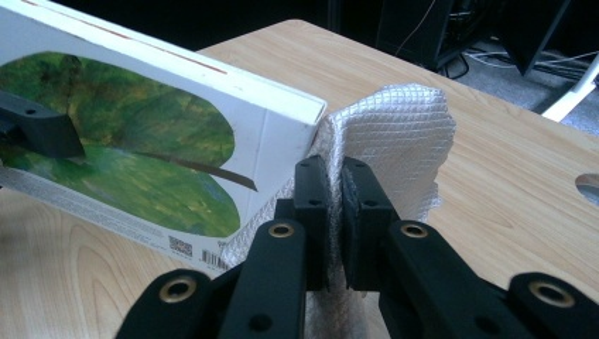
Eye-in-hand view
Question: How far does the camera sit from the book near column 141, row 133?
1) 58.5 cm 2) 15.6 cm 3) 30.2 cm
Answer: 2

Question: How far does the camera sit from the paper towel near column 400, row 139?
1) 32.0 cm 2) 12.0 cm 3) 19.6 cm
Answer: 2

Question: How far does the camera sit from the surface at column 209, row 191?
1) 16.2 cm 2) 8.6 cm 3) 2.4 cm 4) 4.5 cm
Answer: 1

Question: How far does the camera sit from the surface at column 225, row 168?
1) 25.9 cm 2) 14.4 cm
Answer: 2

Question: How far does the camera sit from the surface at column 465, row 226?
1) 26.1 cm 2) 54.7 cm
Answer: 1

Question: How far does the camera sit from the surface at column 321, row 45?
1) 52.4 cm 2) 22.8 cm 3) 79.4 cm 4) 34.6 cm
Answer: 1

